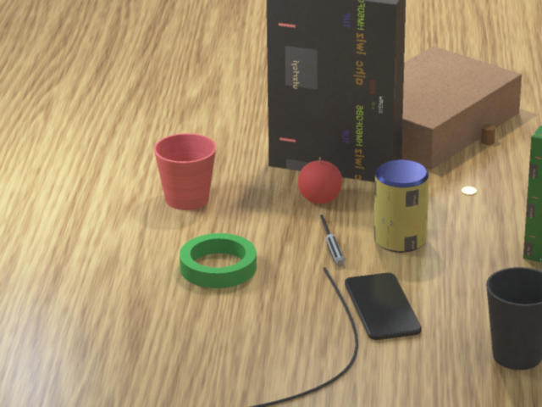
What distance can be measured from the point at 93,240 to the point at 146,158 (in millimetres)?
247

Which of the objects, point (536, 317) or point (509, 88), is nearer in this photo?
point (536, 317)

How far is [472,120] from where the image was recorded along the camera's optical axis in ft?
8.95

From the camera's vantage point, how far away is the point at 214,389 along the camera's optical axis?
7.213 feet

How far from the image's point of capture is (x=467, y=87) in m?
2.76

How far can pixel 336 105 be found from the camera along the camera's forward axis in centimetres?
260.5

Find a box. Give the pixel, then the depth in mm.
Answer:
(452, 103), 2715 mm

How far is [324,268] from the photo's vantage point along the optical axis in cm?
243.3

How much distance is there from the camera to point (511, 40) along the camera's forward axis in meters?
3.08

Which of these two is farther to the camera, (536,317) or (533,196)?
(533,196)

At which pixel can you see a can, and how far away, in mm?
(400, 205), 2432 mm

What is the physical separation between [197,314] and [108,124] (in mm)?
571

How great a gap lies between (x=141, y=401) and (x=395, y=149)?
65.0 cm

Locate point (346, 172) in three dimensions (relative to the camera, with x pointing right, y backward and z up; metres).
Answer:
(0.113, -2.655, 0.046)

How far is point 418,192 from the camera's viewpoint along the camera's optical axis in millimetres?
2430

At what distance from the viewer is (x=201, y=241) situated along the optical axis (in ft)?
8.07

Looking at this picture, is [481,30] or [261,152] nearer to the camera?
[261,152]

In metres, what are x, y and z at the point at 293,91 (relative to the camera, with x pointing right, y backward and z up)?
(0.033, -2.618, 0.163)

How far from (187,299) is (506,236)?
46.8 cm
